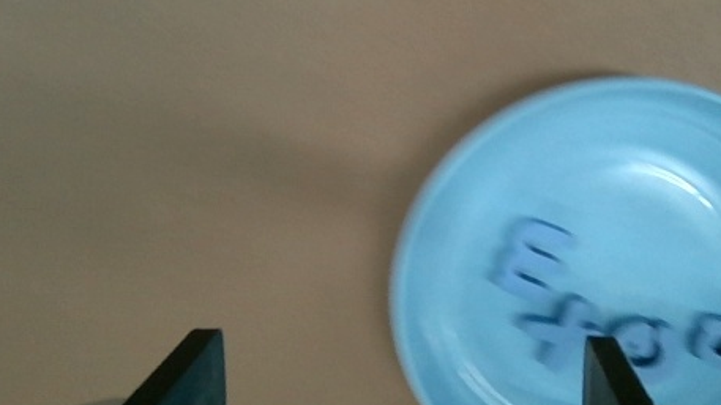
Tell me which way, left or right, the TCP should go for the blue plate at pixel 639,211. Right for the blue plate at pixel 639,211.
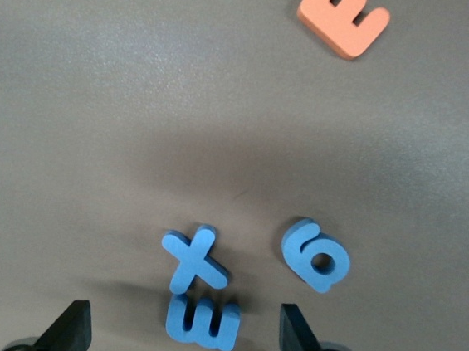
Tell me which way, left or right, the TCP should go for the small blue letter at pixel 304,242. Right for the small blue letter at pixel 304,242.
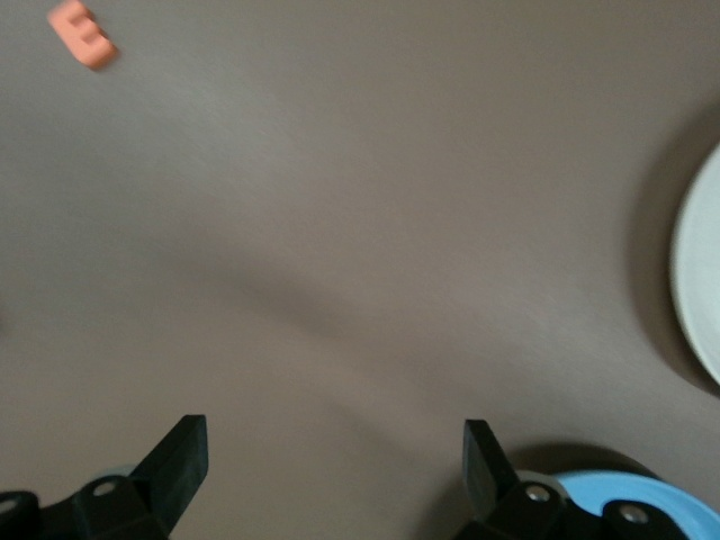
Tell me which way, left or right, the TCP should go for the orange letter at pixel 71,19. Left for the orange letter at pixel 71,19.
